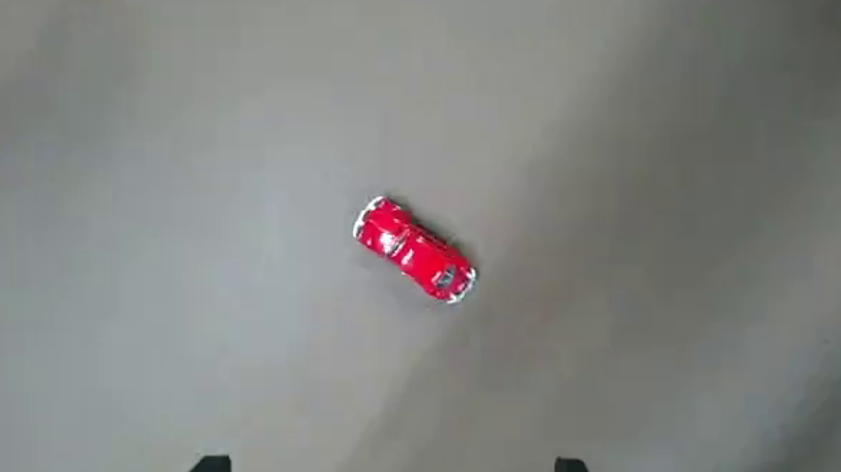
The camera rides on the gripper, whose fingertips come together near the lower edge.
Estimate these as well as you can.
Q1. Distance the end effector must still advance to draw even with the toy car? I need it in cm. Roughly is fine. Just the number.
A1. 32

